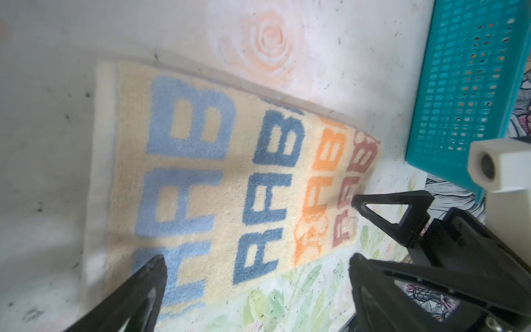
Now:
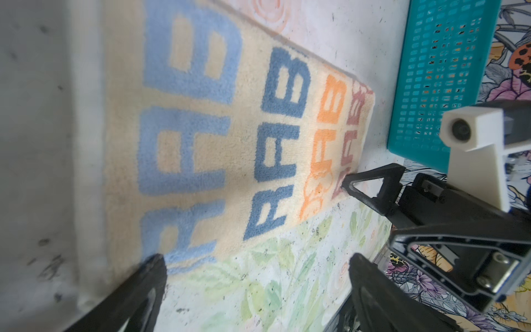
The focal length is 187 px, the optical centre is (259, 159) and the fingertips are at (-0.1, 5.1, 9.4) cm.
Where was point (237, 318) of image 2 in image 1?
[240, 321]
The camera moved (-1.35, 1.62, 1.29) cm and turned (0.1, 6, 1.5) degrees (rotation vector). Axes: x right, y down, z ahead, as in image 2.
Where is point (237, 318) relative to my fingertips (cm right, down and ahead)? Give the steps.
Match in image 1: (240, 321)
Lens distortion: small
With the camera's turn undone = (240, 321) rotated by (-0.1, -6, -1.5) degrees = (224, 325)
Disparity in x = 224 - 237 = -13 px
Pixels from centre = 224 - 259 = -35 px
Depth = (focal length · move right - pixels from centre · move ahead) / disparity = (187 · (-1.35) - (-35) · 1.29) / (-13) = (-252.45 - (-45.15)) / (-13) = -207.3 / (-13) = 15.9 cm
Right of the camera ≈ -1.8 cm
Down from the camera ≈ 12.6 cm
Offset = (right, down, depth) - fingertips = (-1.8, 12.6, 15.9) - (-0.1, 5.1, 9.4) = (-1.7, 7.5, 6.5) cm
If I closed now, would that point be between the fingertips? no
